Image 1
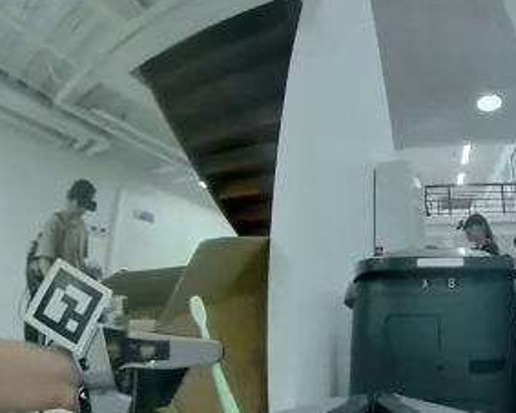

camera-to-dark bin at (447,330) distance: 1.9 ft.
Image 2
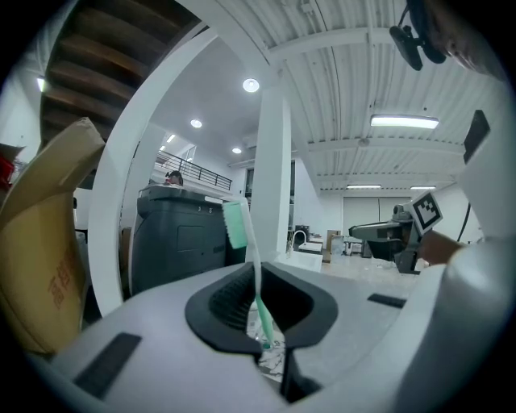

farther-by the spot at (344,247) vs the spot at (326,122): 9.3 ft.
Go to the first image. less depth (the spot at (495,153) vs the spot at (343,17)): The spot at (343,17).
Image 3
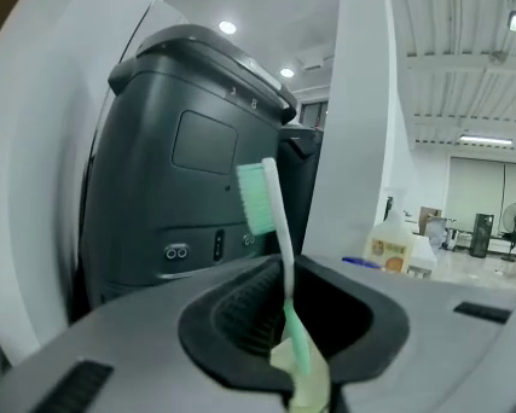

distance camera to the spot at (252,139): 1.7 ft.
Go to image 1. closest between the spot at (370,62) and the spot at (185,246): The spot at (370,62).
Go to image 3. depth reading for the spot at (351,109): 1.8 ft.
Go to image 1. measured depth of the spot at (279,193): 3.0 ft.
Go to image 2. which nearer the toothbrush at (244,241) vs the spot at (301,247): The toothbrush at (244,241).
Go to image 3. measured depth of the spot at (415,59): 4.2 ft.
